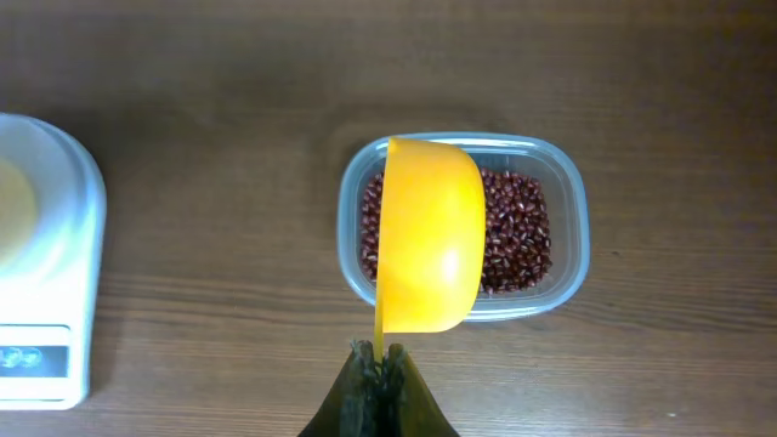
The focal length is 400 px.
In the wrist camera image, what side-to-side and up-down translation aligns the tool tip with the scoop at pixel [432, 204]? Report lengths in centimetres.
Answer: You'd go 1 centimeter to the right and 3 centimeters up.
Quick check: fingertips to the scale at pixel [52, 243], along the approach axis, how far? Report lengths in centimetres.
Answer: Something like 18 centimeters.
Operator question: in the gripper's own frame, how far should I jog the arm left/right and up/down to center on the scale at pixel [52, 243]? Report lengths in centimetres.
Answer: To line the gripper up with the scale at pixel [52, 243] in its own frame, it should move 24 centimeters left and 6 centimeters down.
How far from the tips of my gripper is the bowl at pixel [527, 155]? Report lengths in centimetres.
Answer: The gap is 21 centimeters.
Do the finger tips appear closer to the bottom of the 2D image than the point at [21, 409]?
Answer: No.
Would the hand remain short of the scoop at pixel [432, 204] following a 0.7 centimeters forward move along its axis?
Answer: yes
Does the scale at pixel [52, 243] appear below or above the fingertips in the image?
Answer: The scale at pixel [52, 243] appears above the fingertips in the image.
